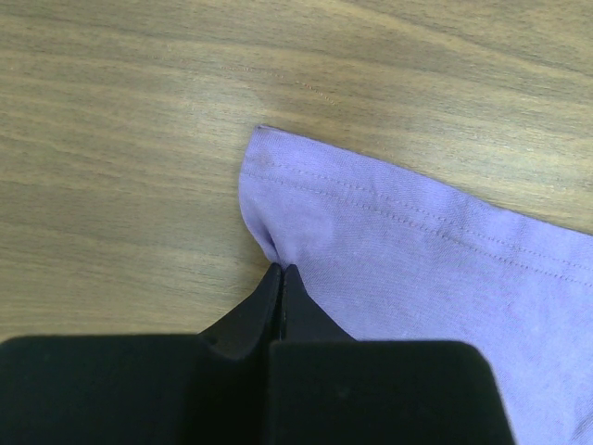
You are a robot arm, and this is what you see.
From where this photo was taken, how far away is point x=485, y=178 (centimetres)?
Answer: That's 14.0 centimetres.
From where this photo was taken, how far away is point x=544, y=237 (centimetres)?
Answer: That's 14.6 centimetres.
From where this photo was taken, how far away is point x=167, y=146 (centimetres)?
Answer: That's 13.8 centimetres.
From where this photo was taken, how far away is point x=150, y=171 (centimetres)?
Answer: That's 14.1 centimetres.
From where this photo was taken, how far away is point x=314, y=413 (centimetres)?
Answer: That's 2.9 centimetres.
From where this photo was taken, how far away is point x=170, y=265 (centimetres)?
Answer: That's 15.3 centimetres.
